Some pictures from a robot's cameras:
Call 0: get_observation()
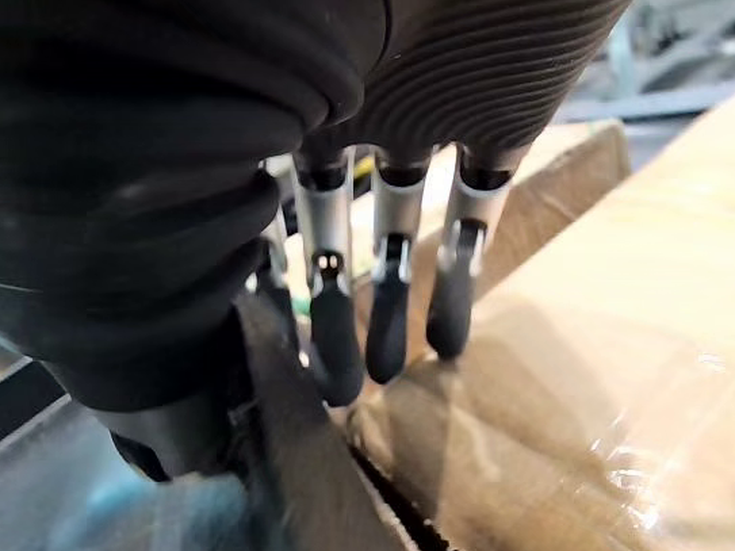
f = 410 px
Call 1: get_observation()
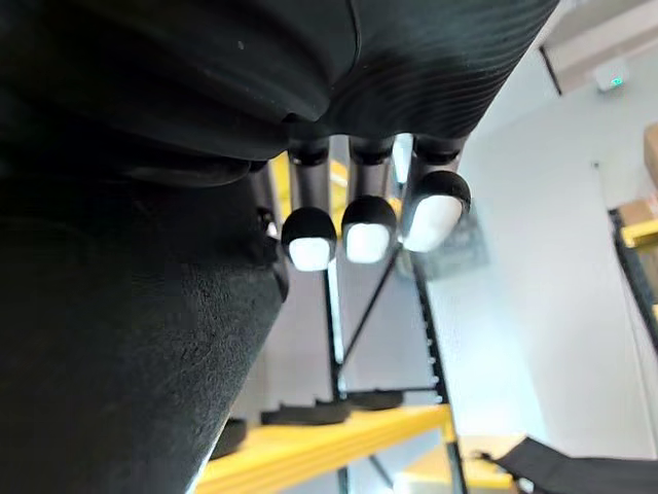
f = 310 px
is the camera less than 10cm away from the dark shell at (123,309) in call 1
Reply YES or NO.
YES
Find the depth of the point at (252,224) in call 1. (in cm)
8.6cm
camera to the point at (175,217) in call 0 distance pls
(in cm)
5.6cm
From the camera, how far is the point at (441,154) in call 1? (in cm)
10.3cm
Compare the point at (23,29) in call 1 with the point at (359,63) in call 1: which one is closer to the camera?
the point at (23,29) in call 1
